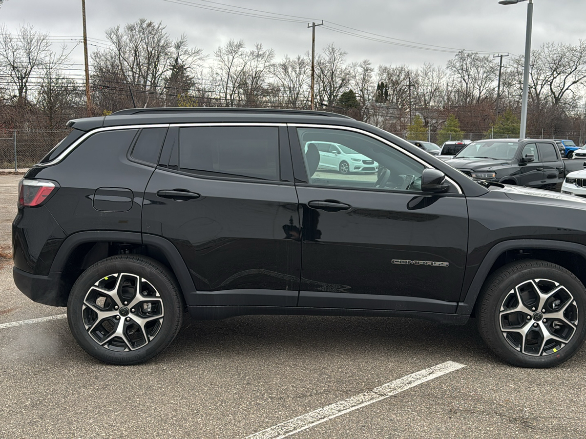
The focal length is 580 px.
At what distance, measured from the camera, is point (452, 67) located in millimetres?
73067

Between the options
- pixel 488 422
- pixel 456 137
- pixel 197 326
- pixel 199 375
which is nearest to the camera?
pixel 488 422

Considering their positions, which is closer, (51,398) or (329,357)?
(51,398)

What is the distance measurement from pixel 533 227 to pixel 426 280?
840mm

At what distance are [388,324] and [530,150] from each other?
35.6ft

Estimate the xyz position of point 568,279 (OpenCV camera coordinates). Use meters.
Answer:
(1.94, 0.42, 3.99)

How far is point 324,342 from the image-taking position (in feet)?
15.3

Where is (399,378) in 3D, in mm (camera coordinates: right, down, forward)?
(727, 1085, 3900)

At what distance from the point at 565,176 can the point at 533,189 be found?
10359mm

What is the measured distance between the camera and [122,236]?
4092 mm

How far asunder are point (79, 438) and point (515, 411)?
2484 millimetres

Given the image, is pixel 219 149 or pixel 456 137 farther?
pixel 456 137

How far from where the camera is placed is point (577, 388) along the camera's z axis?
375 cm

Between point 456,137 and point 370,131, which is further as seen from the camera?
point 456,137

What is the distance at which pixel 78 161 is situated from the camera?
4.21m

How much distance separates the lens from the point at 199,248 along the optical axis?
4.09 meters

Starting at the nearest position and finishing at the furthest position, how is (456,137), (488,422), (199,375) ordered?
(488,422), (199,375), (456,137)

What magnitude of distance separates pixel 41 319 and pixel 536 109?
67.2 meters

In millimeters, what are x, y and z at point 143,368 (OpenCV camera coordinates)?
(-1062, 1057, 4138)

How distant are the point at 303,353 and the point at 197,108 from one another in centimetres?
207

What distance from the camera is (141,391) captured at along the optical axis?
3.73 meters

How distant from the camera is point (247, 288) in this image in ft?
13.6

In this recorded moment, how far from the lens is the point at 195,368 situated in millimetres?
4125
